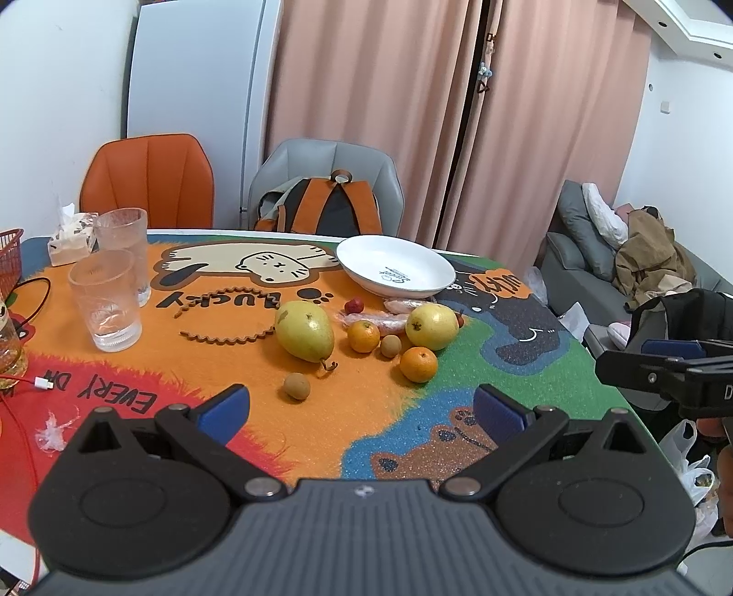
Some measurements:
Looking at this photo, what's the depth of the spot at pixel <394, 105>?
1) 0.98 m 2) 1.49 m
2)
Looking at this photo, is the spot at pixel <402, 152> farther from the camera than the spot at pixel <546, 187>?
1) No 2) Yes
1)
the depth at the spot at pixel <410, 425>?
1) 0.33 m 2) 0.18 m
1)
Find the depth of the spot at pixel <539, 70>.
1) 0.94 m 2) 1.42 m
2)
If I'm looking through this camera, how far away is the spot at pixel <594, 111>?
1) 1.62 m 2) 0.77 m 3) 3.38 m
1)
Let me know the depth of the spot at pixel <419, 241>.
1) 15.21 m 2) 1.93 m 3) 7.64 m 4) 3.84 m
2)
